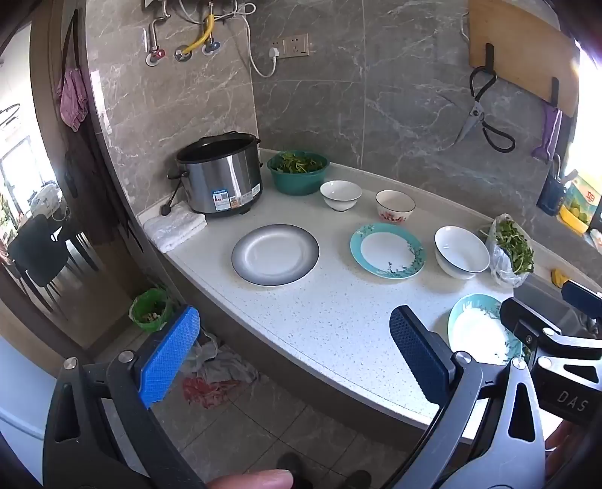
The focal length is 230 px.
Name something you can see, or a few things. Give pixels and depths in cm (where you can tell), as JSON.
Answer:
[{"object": "teal-rimmed plate", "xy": [388, 250], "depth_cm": 52.7}, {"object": "large white bowl", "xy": [462, 251], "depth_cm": 48.9}, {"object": "flowered bowl", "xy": [395, 206]}, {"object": "small white bowl", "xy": [341, 195]}, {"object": "grey-rimmed plate", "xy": [275, 254], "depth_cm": 54.2}]

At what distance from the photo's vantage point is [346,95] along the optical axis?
1.975 feet

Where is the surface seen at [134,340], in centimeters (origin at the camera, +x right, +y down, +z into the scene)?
(-107.4, 66.9, 118.6)

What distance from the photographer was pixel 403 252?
51.6 cm

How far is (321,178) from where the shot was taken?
70.3 centimetres

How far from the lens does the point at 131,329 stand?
124.3cm

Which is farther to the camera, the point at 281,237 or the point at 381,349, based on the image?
the point at 281,237

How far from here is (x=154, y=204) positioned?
655 millimetres

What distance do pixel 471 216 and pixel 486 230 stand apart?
0.087m

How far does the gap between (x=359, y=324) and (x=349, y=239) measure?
0.766 ft

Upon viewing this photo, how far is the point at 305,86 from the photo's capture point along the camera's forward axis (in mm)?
658

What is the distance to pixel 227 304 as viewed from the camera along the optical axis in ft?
1.447

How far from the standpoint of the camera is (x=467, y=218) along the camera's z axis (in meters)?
0.564

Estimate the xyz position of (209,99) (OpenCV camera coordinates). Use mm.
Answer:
(-295, -489, 660)

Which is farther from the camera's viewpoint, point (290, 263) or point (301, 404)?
point (301, 404)

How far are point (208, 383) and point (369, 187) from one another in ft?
3.883

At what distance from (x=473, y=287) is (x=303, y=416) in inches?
37.24

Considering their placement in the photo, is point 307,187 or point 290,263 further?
point 307,187
